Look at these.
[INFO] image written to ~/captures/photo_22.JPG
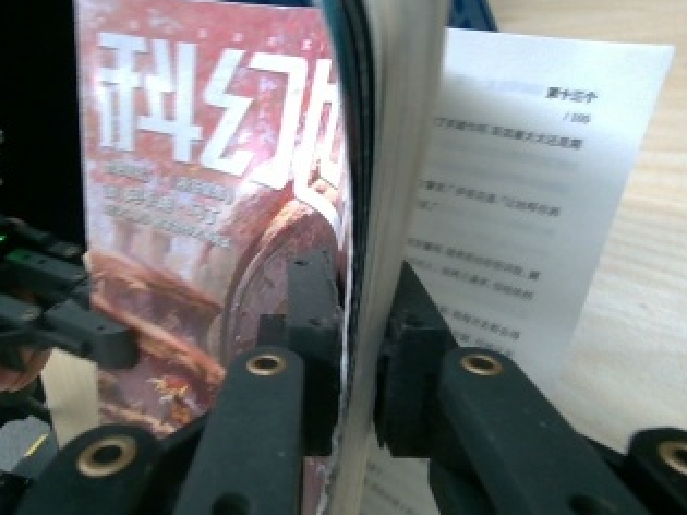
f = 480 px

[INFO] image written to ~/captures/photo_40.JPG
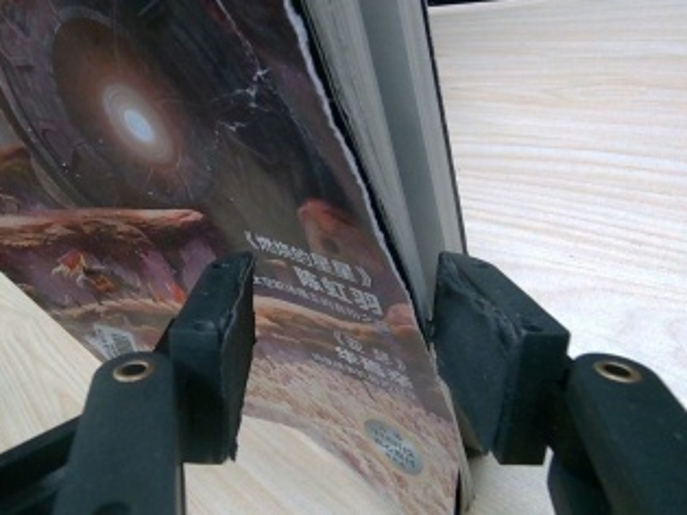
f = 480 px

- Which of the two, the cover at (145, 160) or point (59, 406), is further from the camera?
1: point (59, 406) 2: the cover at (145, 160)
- 1
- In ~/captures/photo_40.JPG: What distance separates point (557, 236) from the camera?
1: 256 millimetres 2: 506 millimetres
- 1
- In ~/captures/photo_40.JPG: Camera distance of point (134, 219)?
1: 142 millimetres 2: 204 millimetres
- 1
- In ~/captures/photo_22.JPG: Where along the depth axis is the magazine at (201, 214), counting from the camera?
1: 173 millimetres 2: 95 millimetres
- 1
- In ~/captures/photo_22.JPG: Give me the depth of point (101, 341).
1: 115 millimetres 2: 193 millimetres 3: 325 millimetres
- 2
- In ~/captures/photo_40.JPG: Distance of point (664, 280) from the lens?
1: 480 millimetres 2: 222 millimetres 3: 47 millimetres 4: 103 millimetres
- 2
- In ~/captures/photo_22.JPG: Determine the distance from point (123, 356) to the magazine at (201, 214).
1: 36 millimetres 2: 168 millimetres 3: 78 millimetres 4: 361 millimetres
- 3
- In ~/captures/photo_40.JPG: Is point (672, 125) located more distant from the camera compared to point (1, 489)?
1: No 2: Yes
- 2
